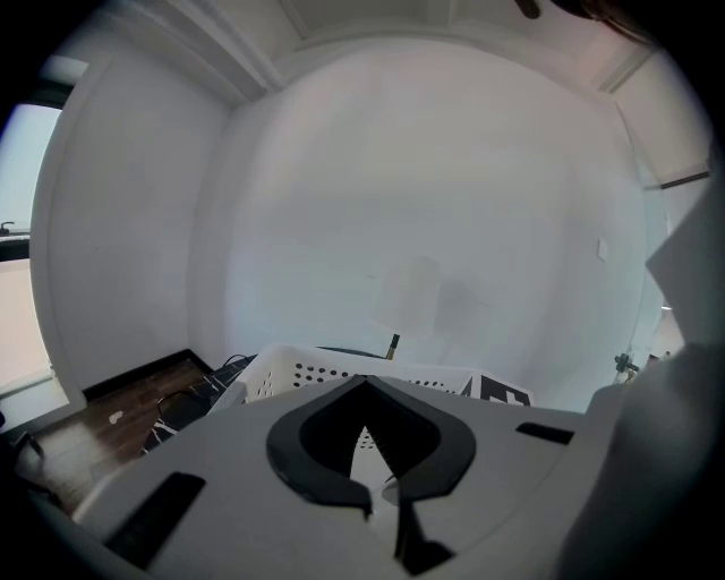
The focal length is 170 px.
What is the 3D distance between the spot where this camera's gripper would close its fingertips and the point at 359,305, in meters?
0.544

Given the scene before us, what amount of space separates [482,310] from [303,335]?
29.10 inches

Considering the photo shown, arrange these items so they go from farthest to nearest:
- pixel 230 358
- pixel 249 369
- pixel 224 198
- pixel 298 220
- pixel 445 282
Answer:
pixel 230 358, pixel 224 198, pixel 298 220, pixel 445 282, pixel 249 369

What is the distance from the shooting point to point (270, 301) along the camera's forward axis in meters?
0.749

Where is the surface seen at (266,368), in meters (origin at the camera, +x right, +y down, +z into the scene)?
(-0.121, 0.099, 0.187)

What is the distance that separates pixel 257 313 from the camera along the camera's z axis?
778mm

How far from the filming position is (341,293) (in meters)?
0.664

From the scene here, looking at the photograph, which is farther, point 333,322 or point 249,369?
point 333,322

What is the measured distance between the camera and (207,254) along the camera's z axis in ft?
2.701

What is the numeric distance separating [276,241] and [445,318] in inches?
30.17

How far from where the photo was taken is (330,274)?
665 millimetres

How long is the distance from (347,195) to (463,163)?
462 mm

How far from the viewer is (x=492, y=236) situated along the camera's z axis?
51.4 centimetres

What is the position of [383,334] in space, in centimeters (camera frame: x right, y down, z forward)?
(7.8, 17.4, 64.7)

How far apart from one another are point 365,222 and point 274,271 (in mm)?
455

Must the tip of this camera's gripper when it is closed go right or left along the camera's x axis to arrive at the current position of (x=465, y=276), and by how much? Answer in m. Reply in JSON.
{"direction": "right", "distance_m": 0.353}

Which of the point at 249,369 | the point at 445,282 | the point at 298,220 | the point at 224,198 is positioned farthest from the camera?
the point at 224,198

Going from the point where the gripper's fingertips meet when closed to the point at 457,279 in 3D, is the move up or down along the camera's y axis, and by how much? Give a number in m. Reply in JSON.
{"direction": "up", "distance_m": 0.091}

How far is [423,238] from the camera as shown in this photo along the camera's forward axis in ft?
1.876

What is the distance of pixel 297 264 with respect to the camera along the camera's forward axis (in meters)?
0.692

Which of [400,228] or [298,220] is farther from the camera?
[298,220]

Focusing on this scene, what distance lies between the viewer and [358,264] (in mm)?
635

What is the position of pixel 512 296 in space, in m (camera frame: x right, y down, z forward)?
(0.557, 0.024, 0.520)

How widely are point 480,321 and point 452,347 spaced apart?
0.145 m

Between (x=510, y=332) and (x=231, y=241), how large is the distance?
4.467ft

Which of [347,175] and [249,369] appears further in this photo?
[347,175]

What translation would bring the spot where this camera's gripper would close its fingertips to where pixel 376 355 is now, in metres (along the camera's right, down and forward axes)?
(0.046, 0.210, 0.552)
